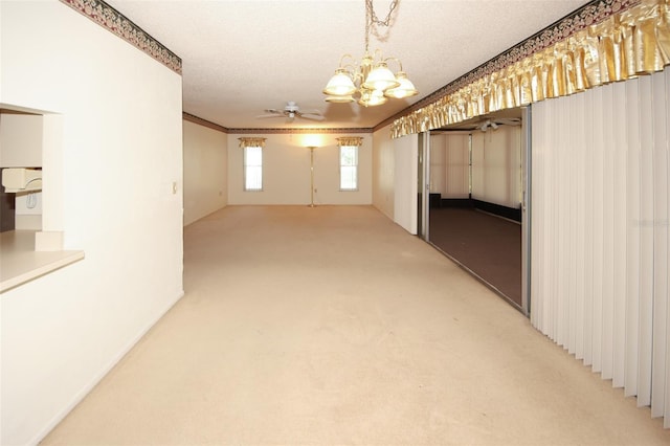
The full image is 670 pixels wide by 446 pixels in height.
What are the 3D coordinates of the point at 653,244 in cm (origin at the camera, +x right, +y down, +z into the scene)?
(170, 11, 212)

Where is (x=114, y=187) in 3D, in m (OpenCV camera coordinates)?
(-1.54, -0.25, 2.77)

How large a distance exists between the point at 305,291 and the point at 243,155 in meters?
9.43

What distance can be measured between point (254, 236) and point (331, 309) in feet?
13.9

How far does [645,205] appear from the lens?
7.10 ft

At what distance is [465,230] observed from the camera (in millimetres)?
8328

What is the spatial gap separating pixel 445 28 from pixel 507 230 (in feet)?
19.3

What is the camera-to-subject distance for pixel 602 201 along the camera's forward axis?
8.16 ft

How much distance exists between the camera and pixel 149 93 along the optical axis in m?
3.31

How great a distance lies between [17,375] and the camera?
1.83 meters

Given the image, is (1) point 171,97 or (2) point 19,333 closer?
(2) point 19,333

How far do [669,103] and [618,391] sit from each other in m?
1.63

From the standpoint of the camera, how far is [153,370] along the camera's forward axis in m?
2.60

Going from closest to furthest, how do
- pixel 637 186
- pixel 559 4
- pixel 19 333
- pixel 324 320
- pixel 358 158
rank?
pixel 19 333 → pixel 637 186 → pixel 559 4 → pixel 324 320 → pixel 358 158

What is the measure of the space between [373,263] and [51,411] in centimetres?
403

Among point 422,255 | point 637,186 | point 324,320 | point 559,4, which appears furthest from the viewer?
point 422,255

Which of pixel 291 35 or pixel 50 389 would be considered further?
pixel 291 35

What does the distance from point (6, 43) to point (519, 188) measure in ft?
31.4

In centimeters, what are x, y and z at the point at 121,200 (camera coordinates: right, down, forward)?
(-155, -16, 288)

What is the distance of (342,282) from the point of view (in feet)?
15.2

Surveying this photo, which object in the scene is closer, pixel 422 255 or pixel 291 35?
pixel 291 35

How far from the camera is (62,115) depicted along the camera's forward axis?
2.22 meters

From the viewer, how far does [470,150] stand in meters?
12.6
